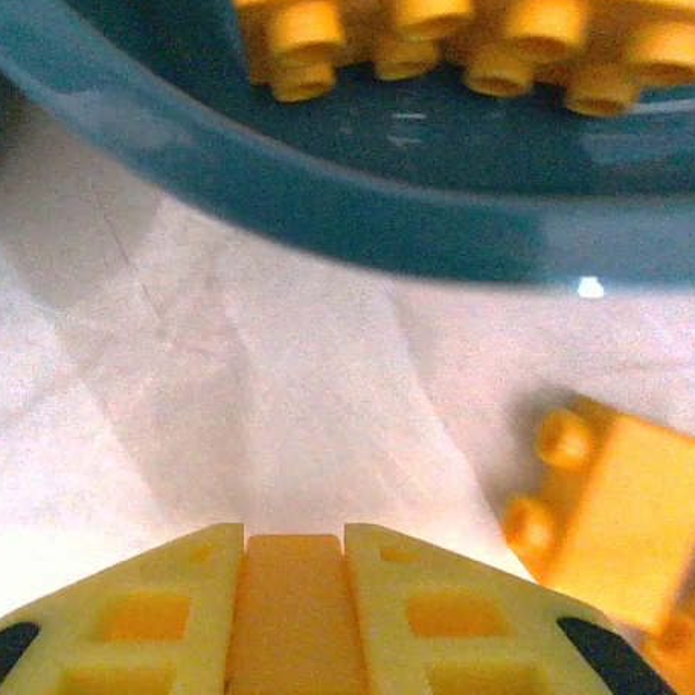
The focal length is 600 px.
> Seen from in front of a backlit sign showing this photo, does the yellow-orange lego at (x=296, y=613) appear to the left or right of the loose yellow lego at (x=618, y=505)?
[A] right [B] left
B
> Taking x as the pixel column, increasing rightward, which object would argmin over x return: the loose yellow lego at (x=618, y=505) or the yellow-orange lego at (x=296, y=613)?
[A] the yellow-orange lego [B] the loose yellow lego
A
